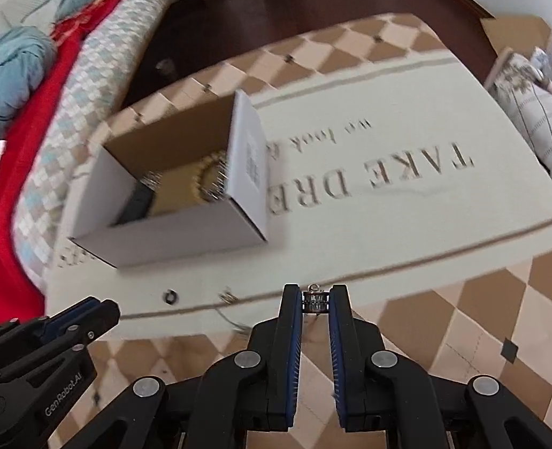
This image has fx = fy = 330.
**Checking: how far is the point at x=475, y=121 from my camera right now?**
Approximately 26.6 cm.

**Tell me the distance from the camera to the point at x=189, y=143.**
That's 33.7 cm.

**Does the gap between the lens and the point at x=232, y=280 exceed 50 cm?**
no

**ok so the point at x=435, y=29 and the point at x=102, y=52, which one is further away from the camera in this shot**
The point at x=435, y=29, it's more distant.

